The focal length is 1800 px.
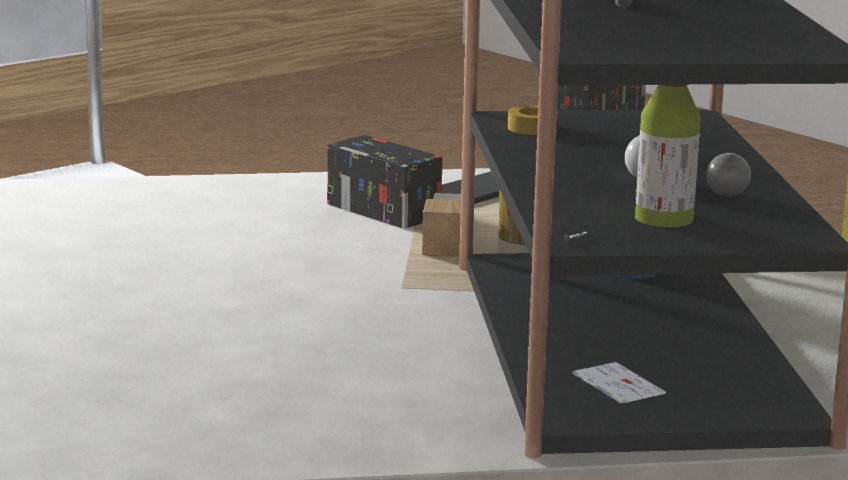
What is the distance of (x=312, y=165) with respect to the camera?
5181 millimetres

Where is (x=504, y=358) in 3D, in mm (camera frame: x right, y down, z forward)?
(81, 119, 1814)

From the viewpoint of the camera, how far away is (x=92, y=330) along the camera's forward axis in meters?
1.91

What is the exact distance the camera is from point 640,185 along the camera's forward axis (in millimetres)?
1673

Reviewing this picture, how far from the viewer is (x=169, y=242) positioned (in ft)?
7.18

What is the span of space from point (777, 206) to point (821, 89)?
3901 millimetres

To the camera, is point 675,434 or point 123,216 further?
point 123,216

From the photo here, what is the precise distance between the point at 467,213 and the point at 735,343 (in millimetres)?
380

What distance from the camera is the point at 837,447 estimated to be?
1.66 metres

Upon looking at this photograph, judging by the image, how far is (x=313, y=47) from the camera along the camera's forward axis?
628.7 centimetres

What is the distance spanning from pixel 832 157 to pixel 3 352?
3.90m

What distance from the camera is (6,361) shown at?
1827mm

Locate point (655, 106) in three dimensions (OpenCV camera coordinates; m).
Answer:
(0.212, -0.122, 1.645)

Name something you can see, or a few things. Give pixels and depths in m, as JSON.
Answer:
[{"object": "box", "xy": [382, 179], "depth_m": 2.258}, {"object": "cube", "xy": [441, 227], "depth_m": 2.146}]

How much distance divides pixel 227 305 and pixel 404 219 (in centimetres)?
33.6

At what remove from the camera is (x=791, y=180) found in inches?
201.93

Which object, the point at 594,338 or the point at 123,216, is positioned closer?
the point at 594,338
